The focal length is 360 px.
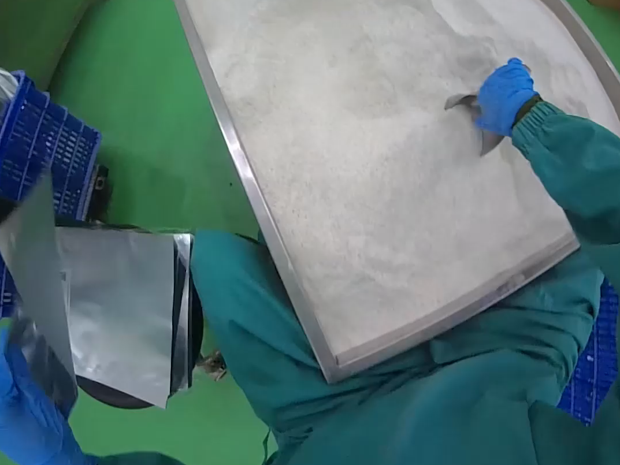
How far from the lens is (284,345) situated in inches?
16.89

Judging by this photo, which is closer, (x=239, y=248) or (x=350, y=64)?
(x=239, y=248)

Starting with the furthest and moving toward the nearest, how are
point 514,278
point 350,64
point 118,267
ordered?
1. point 350,64
2. point 118,267
3. point 514,278

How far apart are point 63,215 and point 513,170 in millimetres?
1095

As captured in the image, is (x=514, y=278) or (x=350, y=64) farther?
(x=350, y=64)

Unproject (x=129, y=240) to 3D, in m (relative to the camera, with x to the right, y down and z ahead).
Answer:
(-0.265, 0.013, 0.474)

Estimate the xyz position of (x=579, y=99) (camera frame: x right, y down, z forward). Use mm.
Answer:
(477, -231, 461)

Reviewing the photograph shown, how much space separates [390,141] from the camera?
510 mm

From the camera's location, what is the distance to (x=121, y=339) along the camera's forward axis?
18.13 inches

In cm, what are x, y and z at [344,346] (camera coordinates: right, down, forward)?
(4.7, 15.7, 47.0)

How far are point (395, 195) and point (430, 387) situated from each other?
0.28m

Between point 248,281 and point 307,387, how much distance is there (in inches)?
6.35

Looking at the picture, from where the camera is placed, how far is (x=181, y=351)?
1.581 feet

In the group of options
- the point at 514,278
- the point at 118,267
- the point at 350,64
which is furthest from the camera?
the point at 350,64

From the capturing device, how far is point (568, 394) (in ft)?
1.98

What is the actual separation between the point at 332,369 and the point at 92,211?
99.3 cm

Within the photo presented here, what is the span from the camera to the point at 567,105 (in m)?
0.47

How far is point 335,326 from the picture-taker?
471 millimetres

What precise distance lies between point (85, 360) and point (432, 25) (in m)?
0.77

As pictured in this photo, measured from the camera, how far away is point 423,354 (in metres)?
0.45

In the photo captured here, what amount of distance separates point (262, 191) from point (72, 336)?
391mm

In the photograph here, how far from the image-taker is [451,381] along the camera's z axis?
0.35 metres
